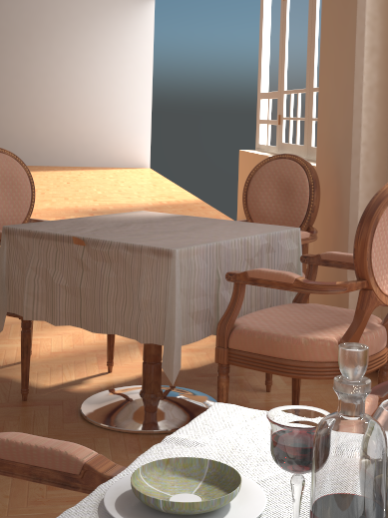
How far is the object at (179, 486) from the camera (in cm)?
93.3
